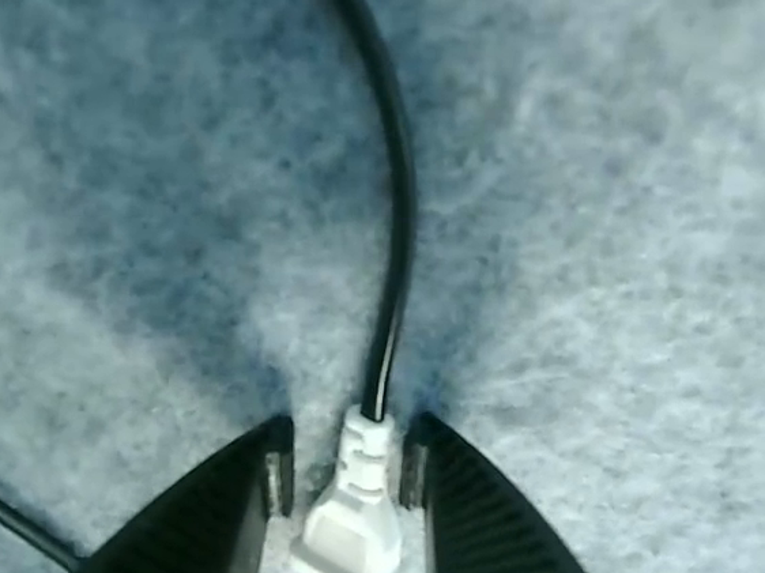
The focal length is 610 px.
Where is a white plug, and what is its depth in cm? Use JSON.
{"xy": [346, 551], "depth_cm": 11.8}
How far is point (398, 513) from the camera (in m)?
0.129
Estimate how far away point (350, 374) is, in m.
0.111
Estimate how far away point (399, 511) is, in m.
0.128
